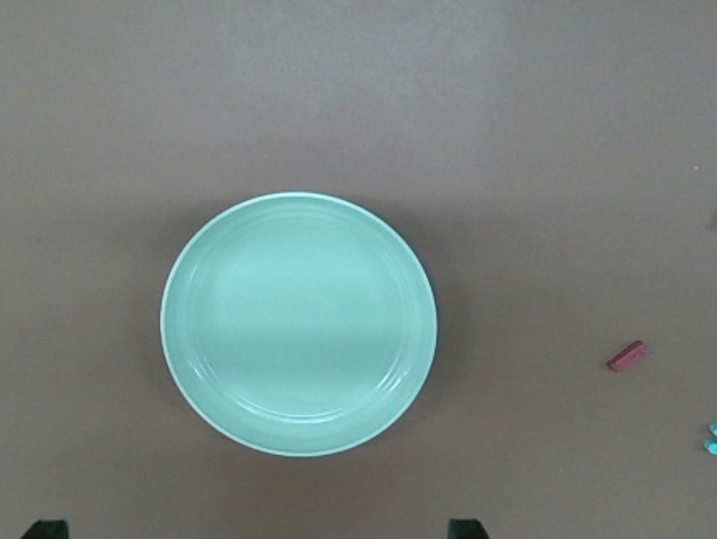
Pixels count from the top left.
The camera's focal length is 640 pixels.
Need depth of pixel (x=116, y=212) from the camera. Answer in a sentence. In this image, the depth of pixel (x=116, y=212) is roughly 456 millimetres.
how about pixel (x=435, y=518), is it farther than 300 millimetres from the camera yes
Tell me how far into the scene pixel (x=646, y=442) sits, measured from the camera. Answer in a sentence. Pixel (x=646, y=442) is at a depth of 509 millimetres.
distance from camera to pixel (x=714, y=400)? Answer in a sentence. The camera sees pixel (x=714, y=400) at a depth of 503 millimetres.
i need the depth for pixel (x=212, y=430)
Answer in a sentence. Pixel (x=212, y=430) is at a depth of 496 millimetres.
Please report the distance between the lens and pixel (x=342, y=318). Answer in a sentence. The camera is separated from pixel (x=342, y=318) by 474 millimetres.
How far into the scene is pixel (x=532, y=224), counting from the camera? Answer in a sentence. Pixel (x=532, y=224) is at a depth of 469 millimetres.
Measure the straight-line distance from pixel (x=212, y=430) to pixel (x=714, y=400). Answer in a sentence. Measured point to point, pixel (x=212, y=430) and pixel (x=714, y=400) are 385 millimetres apart.
